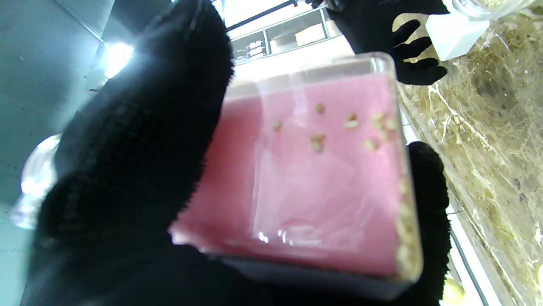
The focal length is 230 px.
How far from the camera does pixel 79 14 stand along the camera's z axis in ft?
5.930

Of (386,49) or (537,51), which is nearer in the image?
(537,51)

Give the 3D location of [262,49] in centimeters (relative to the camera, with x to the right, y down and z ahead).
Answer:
(-5.1, -44.7, 96.8)

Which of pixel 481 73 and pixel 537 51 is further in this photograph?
pixel 481 73

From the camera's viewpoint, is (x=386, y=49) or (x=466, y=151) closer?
(x=386, y=49)

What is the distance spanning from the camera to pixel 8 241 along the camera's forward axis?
1.424 meters

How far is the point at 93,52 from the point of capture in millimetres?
1888

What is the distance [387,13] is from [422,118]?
0.267 m

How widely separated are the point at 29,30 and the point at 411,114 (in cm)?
238.5

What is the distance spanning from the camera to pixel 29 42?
1.565 meters

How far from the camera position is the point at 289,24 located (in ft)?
3.254

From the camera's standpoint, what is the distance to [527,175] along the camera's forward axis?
0.241 metres

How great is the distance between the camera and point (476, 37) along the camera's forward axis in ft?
0.816

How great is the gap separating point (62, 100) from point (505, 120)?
7.853ft

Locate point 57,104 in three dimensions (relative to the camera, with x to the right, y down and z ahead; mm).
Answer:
(-1614, -387, 1697)

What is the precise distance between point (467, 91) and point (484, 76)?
39mm

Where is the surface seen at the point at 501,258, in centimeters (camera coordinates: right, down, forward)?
(33.4, 15.0, 33.4)

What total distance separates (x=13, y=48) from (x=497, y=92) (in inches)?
95.70

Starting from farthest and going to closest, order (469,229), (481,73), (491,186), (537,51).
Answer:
(469,229) → (491,186) → (481,73) → (537,51)

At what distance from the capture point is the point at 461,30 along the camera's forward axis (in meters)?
0.256

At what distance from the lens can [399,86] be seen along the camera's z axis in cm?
50.6

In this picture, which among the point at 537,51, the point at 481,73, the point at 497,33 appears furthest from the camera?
the point at 481,73

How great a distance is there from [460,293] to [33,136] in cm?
235.6
